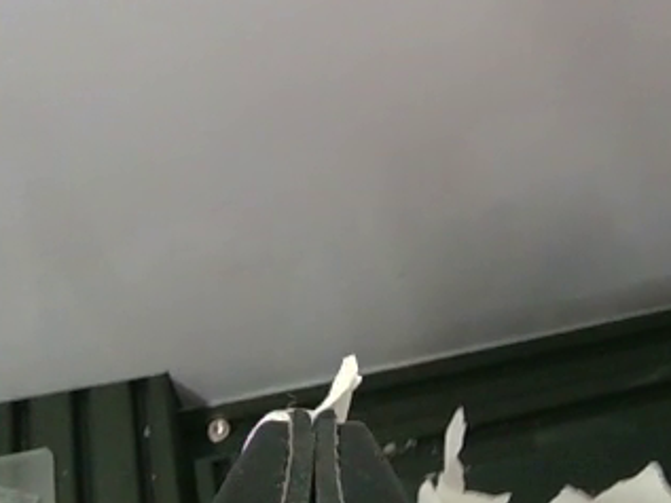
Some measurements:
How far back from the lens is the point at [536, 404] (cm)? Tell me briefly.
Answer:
Looks like 44.1 centimetres.
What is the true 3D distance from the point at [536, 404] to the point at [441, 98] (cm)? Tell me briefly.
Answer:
Roughly 21.7 centimetres.
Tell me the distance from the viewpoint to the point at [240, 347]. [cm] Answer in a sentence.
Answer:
The depth is 42.0 centimetres.
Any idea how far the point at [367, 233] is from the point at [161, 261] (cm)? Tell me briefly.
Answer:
roughly 8.5 centimetres
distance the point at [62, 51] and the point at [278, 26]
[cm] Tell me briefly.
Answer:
Roughly 6.2 centimetres.
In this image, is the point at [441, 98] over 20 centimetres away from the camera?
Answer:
Yes
